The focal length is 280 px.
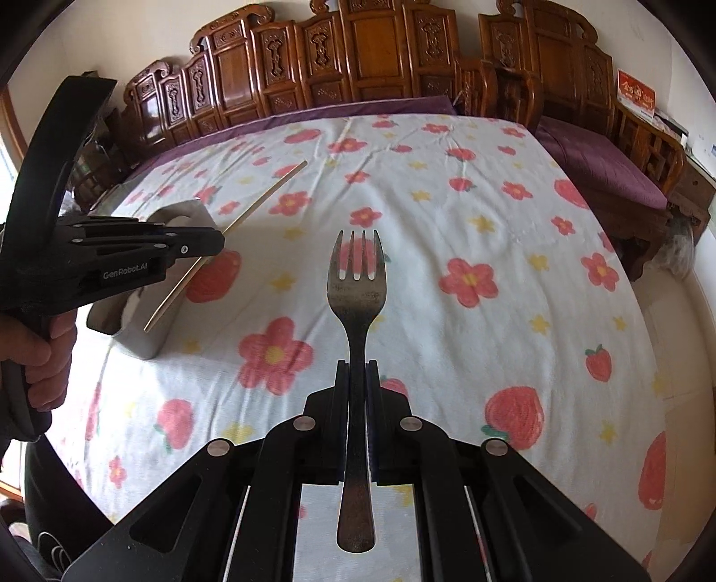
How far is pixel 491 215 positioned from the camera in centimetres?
28.0

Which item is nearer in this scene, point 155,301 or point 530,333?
point 530,333

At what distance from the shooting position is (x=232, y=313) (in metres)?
0.25

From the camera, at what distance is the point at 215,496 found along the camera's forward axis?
4.8cm

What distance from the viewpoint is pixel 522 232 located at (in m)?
0.26

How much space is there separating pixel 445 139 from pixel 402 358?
0.41 m

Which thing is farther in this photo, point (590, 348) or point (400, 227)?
point (400, 227)

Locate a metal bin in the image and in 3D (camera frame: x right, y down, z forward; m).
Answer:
(144, 344), at (-0.217, 0.043, 0.218)

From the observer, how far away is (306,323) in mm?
233

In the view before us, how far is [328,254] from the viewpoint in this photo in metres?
0.28

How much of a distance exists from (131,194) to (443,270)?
0.89 m

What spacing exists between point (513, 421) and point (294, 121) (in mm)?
1162

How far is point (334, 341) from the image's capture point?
220mm

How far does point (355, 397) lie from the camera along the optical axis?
101 mm

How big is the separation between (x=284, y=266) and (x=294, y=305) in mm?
53

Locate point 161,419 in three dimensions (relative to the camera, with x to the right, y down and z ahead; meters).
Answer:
(-0.183, 0.110, 0.194)

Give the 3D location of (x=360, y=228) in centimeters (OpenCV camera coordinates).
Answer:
(0.5, -8.0, 29.3)

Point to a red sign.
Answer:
(636, 95)

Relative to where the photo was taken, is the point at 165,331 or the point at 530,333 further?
the point at 165,331

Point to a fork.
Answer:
(357, 287)
